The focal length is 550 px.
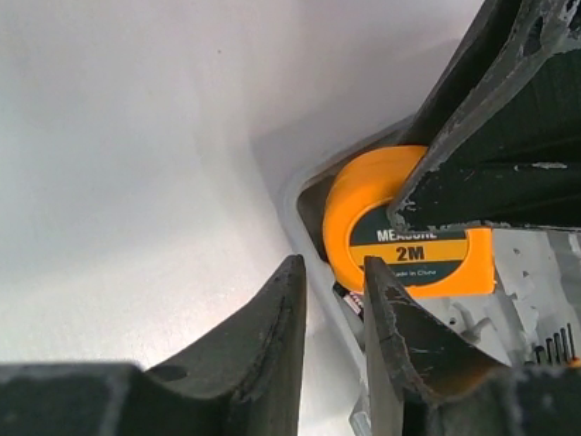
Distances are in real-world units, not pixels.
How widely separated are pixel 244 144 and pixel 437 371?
145 mm

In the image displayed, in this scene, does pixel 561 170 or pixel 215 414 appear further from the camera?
pixel 561 170

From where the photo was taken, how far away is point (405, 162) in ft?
0.592

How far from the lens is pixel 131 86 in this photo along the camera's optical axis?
191mm

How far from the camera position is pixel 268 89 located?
205mm

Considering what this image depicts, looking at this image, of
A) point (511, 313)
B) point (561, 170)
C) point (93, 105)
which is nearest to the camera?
point (561, 170)

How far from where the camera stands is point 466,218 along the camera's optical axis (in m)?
0.168

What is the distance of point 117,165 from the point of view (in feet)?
0.633

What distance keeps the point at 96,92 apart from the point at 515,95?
0.438ft

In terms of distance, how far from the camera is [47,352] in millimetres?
194

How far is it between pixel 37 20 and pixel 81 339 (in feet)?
0.349

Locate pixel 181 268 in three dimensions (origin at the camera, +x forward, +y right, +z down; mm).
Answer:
(204, -39, 18)

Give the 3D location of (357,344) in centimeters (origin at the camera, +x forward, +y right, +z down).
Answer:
(21.7, 2.7, 5.0)

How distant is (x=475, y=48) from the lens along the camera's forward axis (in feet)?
0.519

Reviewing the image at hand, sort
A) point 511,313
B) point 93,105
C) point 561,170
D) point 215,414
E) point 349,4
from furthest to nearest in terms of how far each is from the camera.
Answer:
point 511,313 → point 349,4 → point 93,105 → point 561,170 → point 215,414

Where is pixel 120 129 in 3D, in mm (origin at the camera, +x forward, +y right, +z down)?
(192, -57, -30)

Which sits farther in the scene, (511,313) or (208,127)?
(511,313)

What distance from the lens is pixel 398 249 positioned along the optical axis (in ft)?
0.624

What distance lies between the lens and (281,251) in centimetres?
21.5

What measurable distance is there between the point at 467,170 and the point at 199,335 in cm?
11.6

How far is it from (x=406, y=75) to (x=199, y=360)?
172 mm

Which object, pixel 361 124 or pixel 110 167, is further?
pixel 361 124

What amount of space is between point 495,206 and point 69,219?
13.9 centimetres
